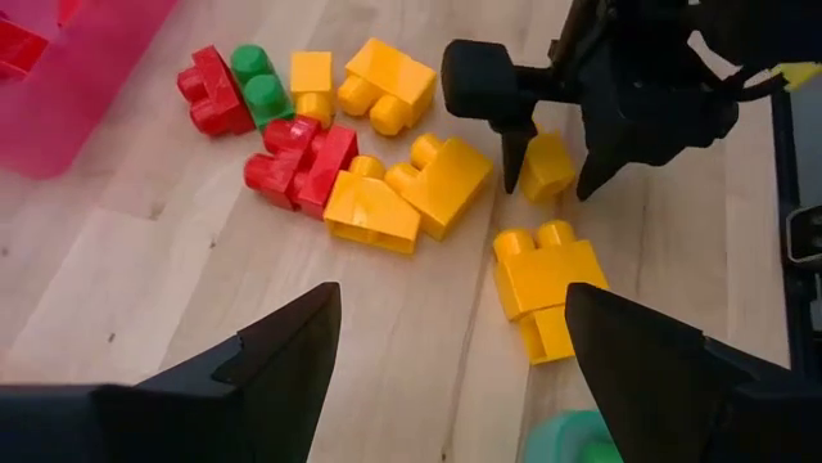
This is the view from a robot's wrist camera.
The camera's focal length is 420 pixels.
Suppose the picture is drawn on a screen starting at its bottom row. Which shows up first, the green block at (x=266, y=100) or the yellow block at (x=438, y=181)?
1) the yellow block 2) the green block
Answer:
1
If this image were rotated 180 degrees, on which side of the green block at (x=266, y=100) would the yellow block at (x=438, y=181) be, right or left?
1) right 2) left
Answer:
2
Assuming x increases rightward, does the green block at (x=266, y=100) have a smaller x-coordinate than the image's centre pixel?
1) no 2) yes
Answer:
2
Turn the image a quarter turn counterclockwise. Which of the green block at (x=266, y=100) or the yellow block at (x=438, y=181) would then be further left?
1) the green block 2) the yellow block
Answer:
1
